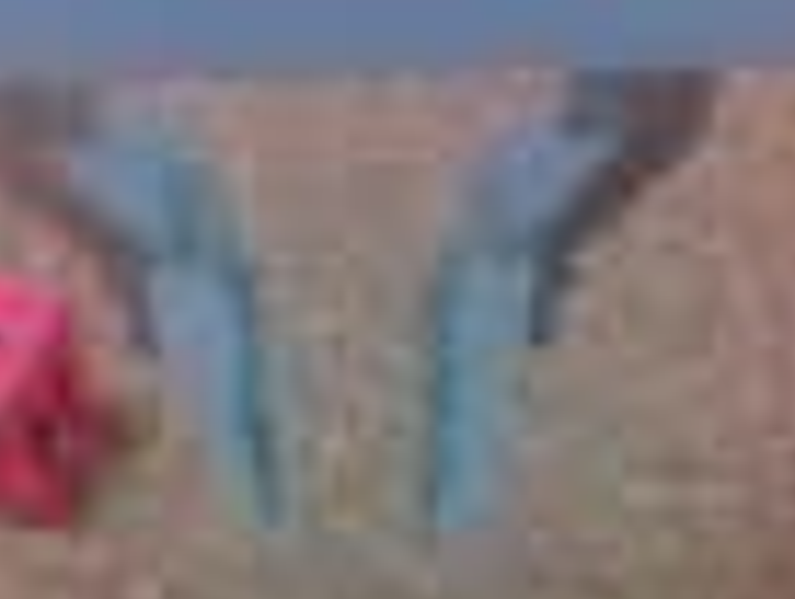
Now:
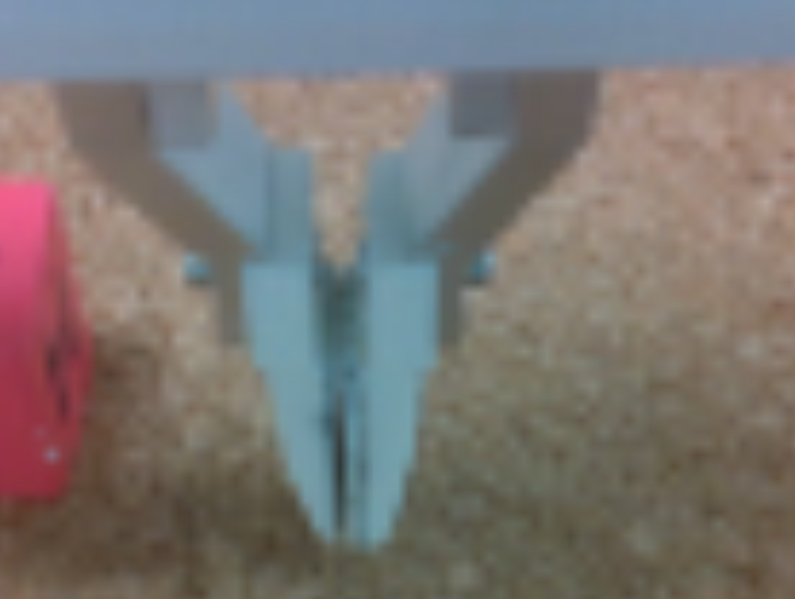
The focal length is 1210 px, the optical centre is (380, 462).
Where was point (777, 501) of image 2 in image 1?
out of view
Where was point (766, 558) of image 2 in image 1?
out of view
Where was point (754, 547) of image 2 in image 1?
out of view
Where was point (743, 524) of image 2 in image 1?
out of view
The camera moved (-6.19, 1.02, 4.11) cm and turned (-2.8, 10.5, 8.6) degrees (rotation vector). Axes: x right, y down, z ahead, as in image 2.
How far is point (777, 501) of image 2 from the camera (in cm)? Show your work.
Match in image 1: out of view, so can't triangulate
Depth ≈ 20.0 cm
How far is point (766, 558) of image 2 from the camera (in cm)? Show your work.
Match in image 1: out of view, so can't triangulate
Depth ≈ 19.3 cm
